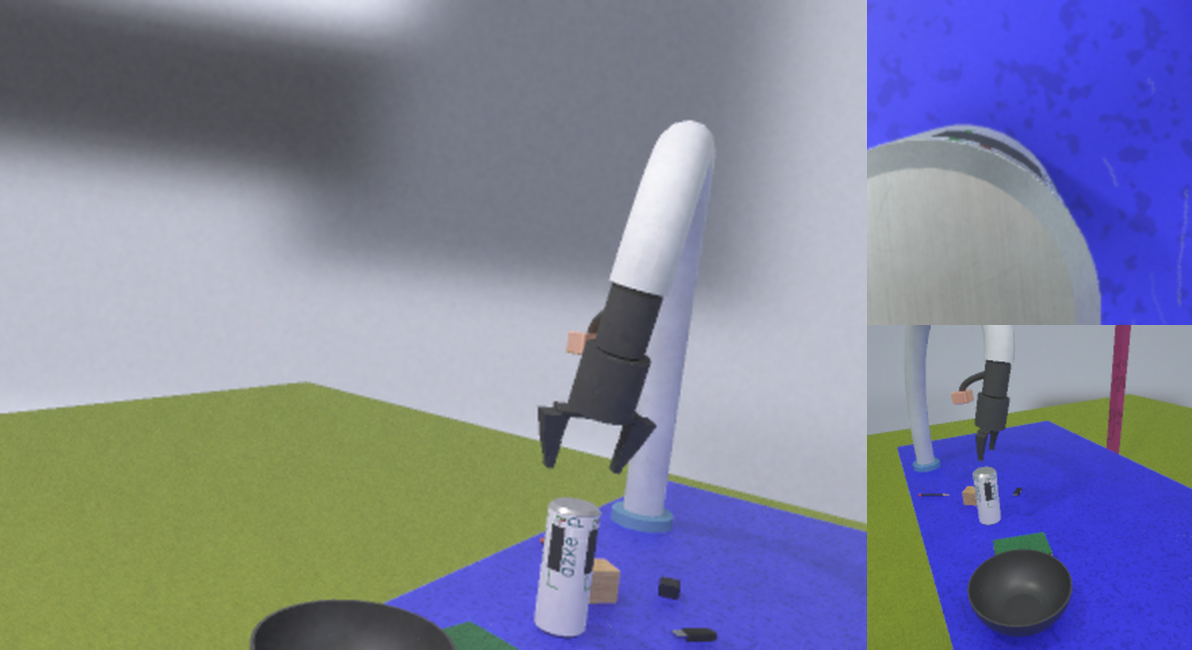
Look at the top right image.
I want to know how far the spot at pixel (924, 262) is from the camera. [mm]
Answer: 149 millimeters
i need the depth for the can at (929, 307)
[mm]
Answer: 149 millimeters
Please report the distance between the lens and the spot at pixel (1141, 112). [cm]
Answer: 28.3 centimeters
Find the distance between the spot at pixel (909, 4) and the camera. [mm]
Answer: 280 millimeters
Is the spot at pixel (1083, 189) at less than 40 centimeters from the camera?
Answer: yes
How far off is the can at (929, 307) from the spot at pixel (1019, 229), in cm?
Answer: 1.8 centimeters
